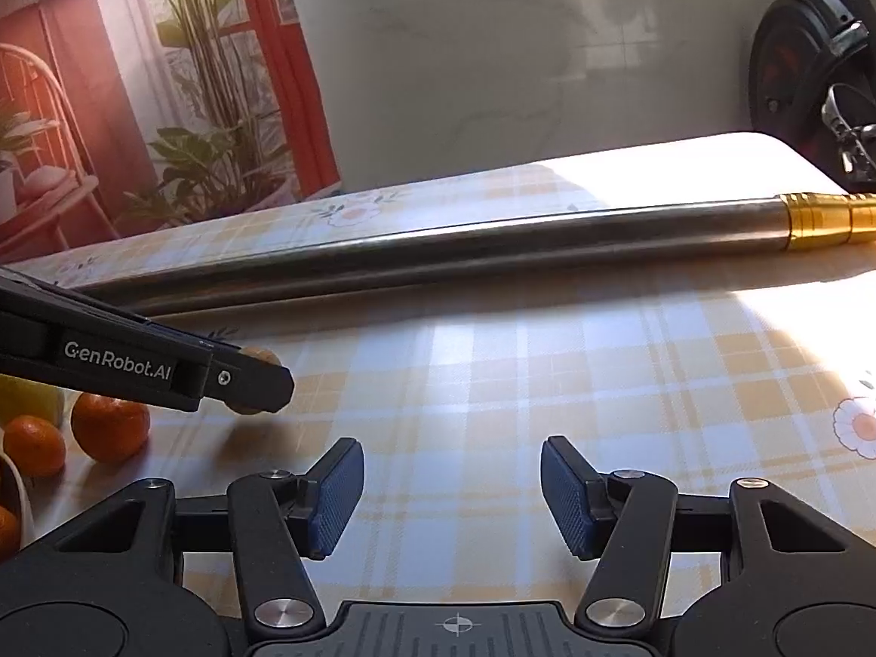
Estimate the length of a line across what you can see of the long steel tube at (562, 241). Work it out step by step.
True size ≈ 2.5 cm
Endpoints: (560, 214), (565, 265)
Size in pixels = √((565 - 560)² + (265 - 214)²) = 51 px
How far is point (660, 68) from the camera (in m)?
1.206
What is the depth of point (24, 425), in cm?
21.2
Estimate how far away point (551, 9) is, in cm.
114.9
